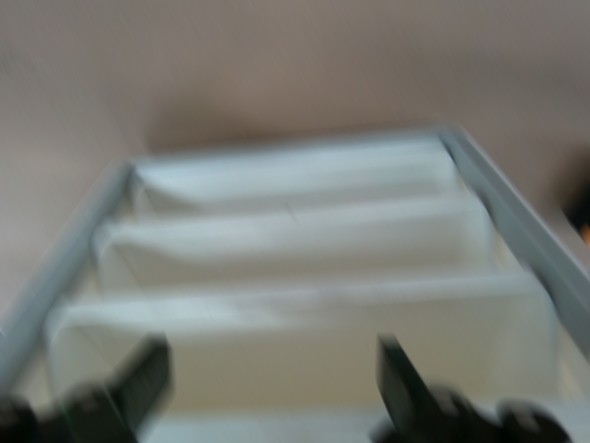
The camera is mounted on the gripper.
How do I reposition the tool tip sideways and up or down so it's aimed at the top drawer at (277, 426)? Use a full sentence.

The planar move that aligns the end effector with the top drawer at (277, 426) is 0.3 centimeters right and 1.0 centimeters down.

